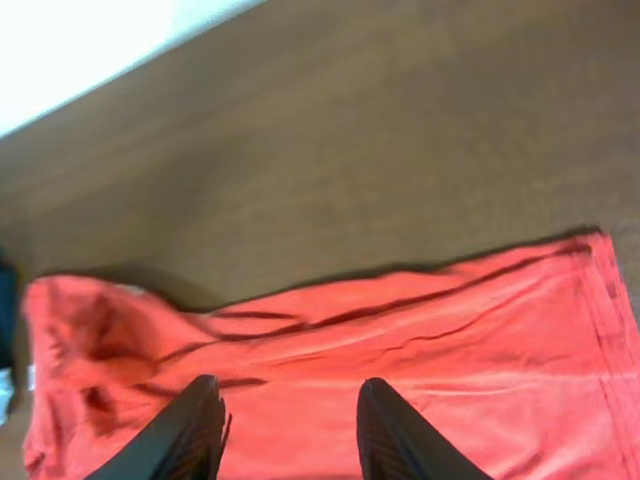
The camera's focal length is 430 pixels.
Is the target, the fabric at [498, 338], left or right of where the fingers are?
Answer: right
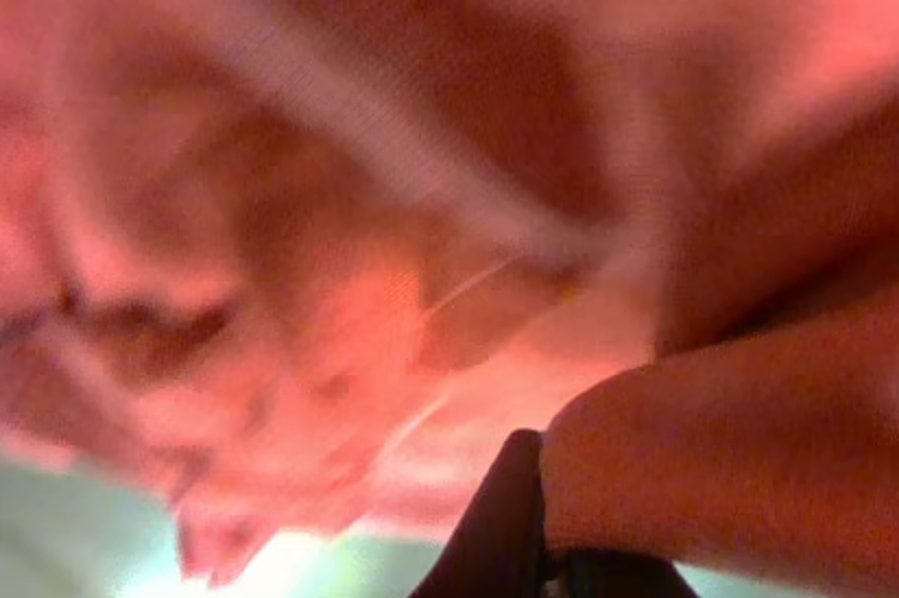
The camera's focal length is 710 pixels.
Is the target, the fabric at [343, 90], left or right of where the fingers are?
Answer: left
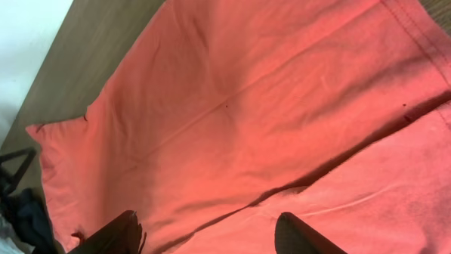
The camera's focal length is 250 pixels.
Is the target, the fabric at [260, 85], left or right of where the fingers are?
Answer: right
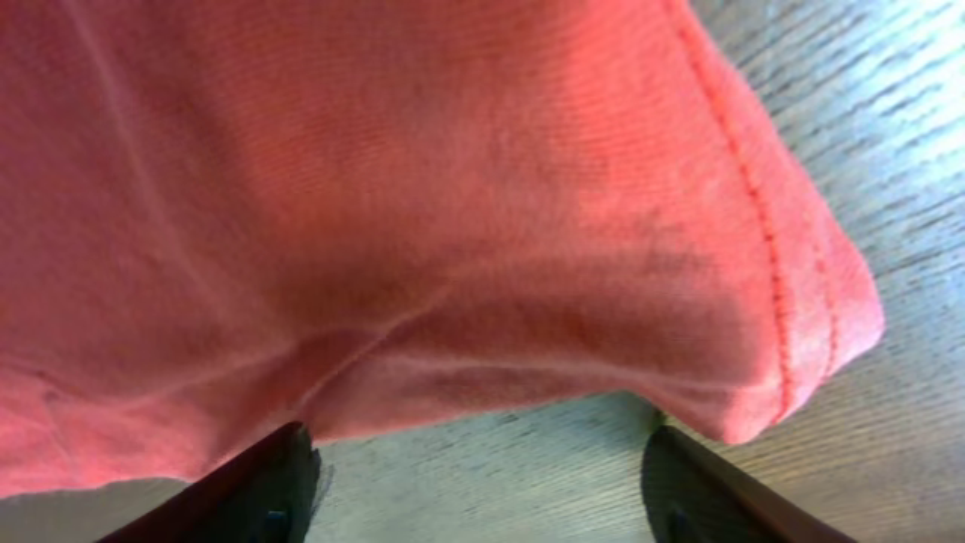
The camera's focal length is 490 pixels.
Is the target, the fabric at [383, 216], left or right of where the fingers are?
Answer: left
